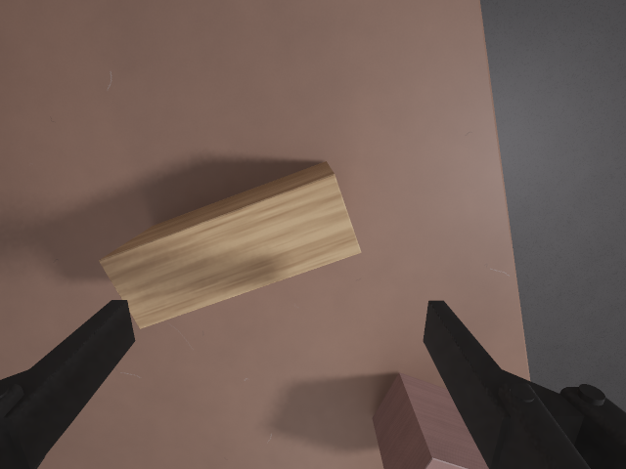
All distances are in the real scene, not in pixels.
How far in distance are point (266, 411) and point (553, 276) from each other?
95.9 centimetres

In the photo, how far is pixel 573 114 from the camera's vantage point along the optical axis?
799mm

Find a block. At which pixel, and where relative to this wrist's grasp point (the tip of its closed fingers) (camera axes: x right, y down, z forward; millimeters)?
(234, 246), offset (-24, -24, 38)

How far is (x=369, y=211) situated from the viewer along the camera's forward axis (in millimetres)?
212

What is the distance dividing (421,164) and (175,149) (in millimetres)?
146

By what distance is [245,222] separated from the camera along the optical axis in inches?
5.97

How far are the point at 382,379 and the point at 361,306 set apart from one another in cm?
6.4

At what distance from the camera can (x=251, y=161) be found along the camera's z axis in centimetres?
20.1

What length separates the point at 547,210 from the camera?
868 mm

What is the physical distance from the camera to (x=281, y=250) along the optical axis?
0.512 feet

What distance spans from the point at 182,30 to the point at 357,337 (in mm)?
216

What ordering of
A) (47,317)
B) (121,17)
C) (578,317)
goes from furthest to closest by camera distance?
(578,317)
(47,317)
(121,17)

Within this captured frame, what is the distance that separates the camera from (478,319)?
23.7 centimetres

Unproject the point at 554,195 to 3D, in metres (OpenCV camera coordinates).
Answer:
(0.609, -0.098, 0.857)

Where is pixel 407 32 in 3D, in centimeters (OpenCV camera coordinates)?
(5.1, -10.9, 18.3)

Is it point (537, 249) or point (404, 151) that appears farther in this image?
point (537, 249)

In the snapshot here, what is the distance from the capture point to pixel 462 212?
214 mm

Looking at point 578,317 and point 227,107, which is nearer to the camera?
point 227,107
